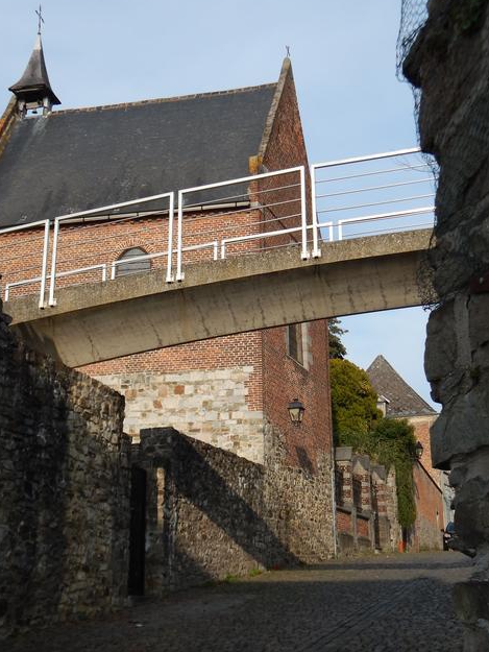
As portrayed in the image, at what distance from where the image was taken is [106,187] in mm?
21589

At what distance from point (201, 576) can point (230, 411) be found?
18.7 ft

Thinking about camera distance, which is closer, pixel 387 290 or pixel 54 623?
pixel 54 623

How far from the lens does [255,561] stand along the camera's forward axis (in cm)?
1607

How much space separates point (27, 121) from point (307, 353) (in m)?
12.0

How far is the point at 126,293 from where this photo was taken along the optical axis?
11108mm

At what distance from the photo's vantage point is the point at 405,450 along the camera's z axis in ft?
95.4

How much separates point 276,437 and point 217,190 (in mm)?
6305

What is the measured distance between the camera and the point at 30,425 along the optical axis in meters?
8.58

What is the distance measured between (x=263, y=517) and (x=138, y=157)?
1090 centimetres

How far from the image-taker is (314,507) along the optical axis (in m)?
20.9

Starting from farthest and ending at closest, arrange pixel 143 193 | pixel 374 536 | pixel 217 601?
pixel 374 536
pixel 143 193
pixel 217 601

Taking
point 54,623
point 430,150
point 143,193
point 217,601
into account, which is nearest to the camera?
point 430,150

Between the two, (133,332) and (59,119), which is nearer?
(133,332)

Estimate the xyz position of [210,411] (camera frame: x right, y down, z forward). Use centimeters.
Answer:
(-79, 198, 1857)

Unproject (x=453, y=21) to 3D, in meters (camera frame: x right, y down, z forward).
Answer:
(0.77, -1.12, 3.01)

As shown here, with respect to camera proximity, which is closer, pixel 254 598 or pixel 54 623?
pixel 54 623

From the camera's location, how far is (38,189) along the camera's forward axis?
2222cm

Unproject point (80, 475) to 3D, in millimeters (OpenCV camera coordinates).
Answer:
(-1950, 1776, 9557)

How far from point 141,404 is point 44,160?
8800 mm

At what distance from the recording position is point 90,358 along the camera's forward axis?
11.6 metres

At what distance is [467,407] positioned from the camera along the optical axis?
2.74 metres

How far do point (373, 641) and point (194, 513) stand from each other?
6228 millimetres
